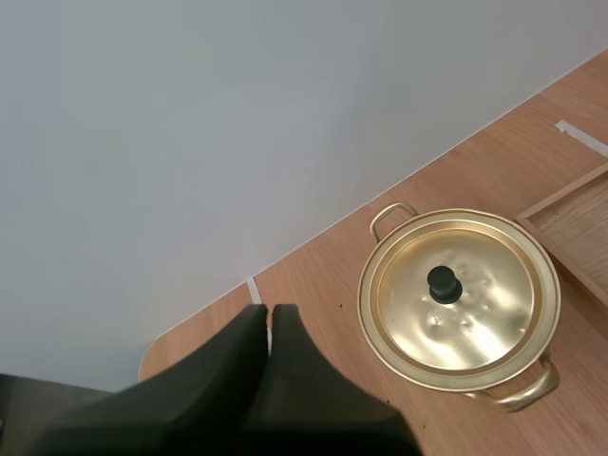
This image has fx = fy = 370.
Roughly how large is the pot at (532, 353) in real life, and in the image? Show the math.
Physical size ≈ 16.8 cm
Edges: (359, 280), (557, 320)
Size in the image = √((557 - 359)² + (320 - 280)²) = 202 px
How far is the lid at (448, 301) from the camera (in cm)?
30.4
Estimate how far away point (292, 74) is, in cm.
35.8
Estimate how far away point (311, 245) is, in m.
0.526
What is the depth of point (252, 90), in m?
0.355
